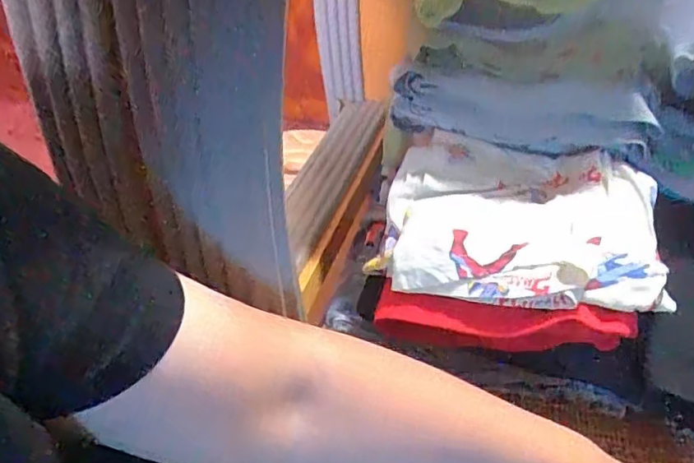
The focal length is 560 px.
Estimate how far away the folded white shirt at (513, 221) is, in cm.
46.8
